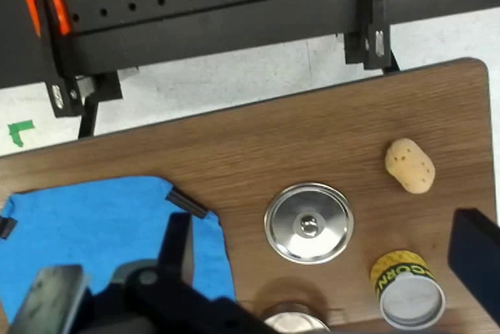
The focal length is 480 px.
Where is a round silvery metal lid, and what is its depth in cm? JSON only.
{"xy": [309, 218], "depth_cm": 53.0}
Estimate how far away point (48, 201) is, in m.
0.554
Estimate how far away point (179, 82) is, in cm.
121.3
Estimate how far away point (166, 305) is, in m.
0.100
